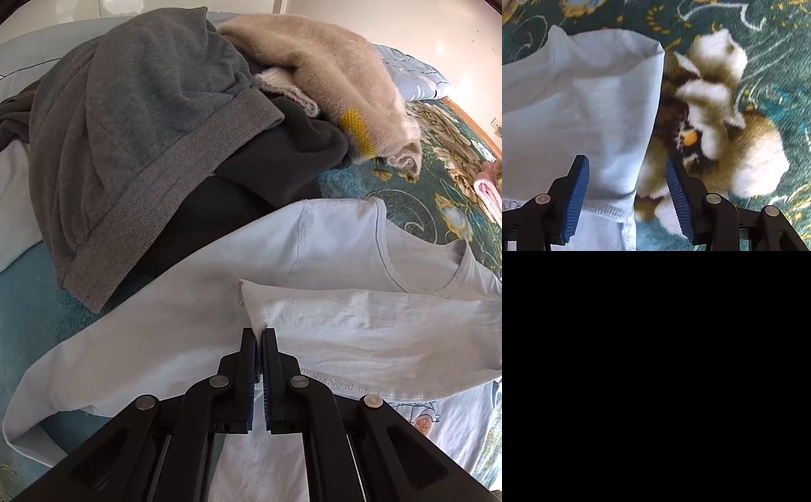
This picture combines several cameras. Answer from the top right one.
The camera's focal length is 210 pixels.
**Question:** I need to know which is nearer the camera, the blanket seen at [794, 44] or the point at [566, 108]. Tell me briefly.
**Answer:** The blanket seen at [794, 44] is closest.

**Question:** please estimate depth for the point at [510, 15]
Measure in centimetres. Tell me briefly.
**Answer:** 24.0 centimetres, roughly.

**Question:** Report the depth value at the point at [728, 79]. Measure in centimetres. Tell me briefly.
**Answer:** Close to 14.5 centimetres.

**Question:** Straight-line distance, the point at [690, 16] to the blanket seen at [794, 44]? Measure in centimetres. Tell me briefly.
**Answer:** About 9.3 centimetres, straight-line.

